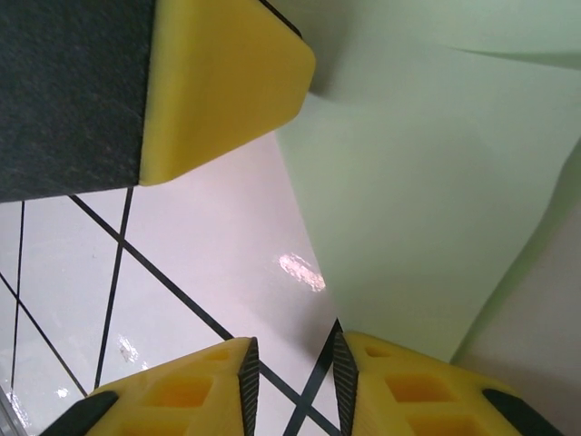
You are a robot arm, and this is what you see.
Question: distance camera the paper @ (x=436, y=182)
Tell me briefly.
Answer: Looks like 7.6 centimetres.

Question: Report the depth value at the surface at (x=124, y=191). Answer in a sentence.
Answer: I'd say 14.5 centimetres.

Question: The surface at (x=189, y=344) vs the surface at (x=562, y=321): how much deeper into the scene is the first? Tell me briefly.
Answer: Estimated 6.6 centimetres.

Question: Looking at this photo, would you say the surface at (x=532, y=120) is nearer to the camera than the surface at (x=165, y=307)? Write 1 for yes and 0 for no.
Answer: 1

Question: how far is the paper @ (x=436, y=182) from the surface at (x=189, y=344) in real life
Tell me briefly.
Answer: About 10.4 centimetres apart.

